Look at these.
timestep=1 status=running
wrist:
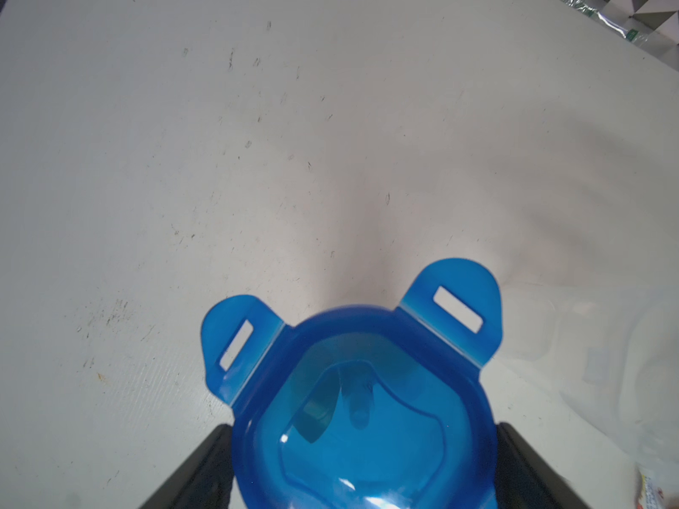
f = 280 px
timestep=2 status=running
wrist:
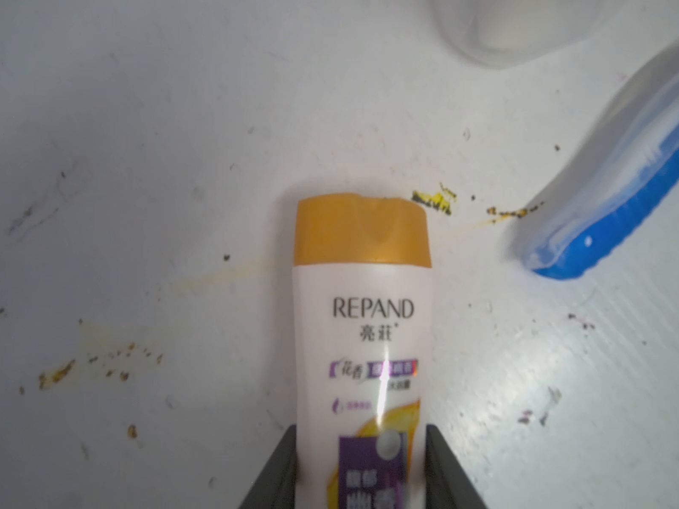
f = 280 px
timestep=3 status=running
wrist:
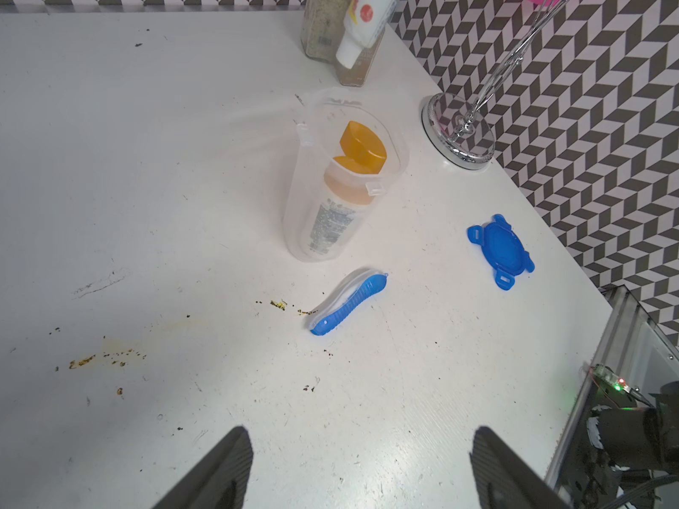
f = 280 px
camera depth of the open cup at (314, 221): 0.257 meters
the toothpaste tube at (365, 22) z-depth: 0.393 meters
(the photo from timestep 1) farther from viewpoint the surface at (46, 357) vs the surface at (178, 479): the surface at (46, 357)
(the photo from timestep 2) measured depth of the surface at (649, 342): 0.091 meters
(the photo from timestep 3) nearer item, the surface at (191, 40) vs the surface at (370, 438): the surface at (370, 438)
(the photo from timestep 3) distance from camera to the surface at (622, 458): 0.296 meters
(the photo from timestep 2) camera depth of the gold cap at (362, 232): 0.079 meters
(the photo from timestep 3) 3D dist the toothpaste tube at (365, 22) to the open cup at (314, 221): 0.297 meters
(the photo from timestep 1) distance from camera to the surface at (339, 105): 0.267 meters
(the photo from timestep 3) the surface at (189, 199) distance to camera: 0.296 meters
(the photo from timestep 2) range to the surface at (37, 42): 0.118 meters
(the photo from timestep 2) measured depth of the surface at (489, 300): 0.096 meters
